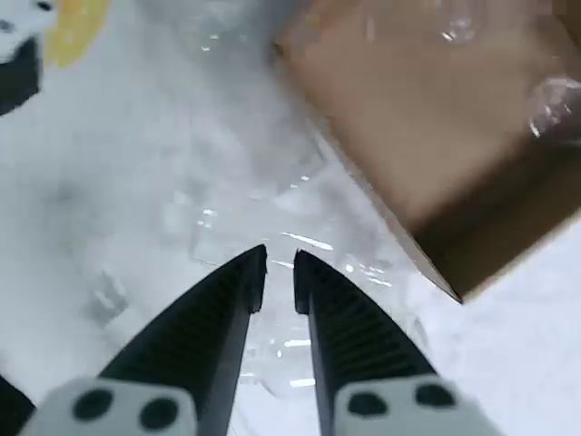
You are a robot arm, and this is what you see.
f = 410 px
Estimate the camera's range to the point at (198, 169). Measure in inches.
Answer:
9.4 inches
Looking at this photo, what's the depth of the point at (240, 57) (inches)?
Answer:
9.1 inches
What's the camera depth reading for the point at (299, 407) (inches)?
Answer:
10.5 inches
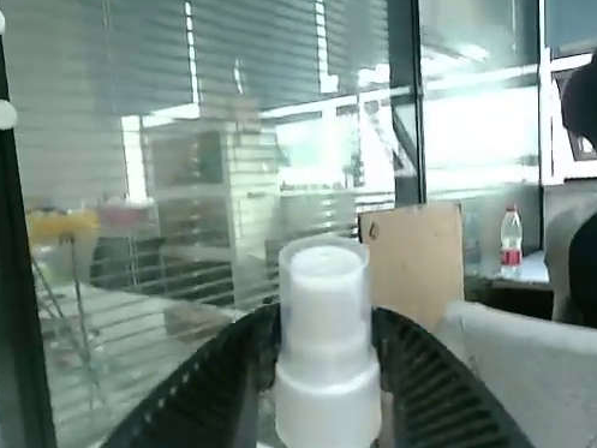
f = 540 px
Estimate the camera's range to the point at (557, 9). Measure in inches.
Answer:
82.9 inches
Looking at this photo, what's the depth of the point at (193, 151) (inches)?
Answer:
31.9 inches
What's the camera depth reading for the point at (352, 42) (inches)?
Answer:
42.4 inches
